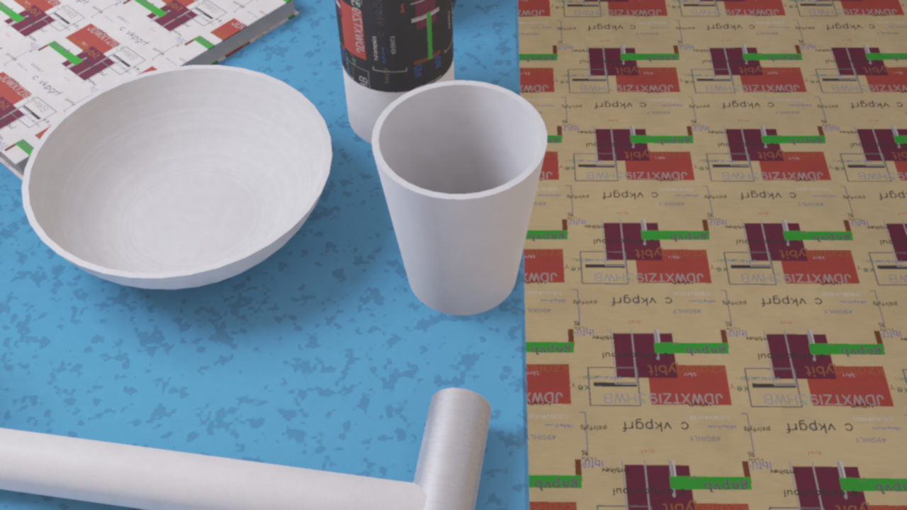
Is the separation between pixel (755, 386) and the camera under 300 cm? yes
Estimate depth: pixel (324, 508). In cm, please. 45.9 cm
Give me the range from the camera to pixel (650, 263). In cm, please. 139.1 cm
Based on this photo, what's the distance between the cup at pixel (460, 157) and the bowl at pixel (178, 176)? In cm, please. 16.2 cm
